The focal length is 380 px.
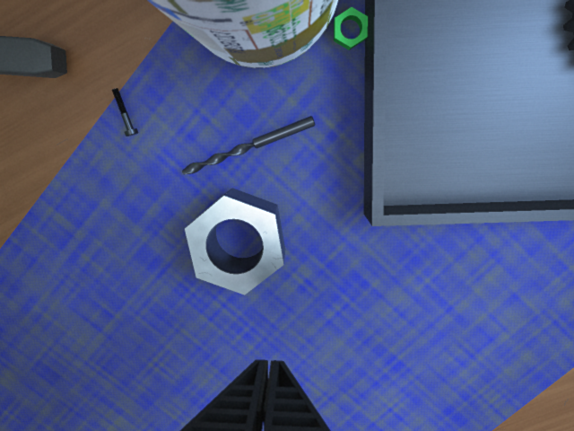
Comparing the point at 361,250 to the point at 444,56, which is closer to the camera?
the point at 444,56

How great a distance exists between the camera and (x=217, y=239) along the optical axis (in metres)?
0.181

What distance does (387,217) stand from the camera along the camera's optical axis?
155 millimetres

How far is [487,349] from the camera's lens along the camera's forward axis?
0.190 meters

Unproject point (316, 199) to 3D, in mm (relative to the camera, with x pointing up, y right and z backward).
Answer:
(7, 13, -175)

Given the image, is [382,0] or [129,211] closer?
[382,0]

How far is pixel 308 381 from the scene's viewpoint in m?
0.198

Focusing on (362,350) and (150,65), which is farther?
(362,350)

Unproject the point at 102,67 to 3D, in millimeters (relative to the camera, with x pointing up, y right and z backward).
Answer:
(64, -80, -165)

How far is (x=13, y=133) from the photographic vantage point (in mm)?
173

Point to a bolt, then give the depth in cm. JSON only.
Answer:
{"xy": [124, 114], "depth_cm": 16.5}

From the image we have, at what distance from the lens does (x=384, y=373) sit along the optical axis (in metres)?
0.196

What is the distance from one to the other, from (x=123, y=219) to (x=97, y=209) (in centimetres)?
1.3

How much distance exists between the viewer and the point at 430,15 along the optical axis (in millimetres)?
153

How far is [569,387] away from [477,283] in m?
0.078

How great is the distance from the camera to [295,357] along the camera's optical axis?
0.640 feet

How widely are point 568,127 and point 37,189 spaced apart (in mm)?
239

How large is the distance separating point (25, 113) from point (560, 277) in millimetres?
259

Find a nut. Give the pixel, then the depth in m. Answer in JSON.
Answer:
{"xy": [229, 265], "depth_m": 0.172}
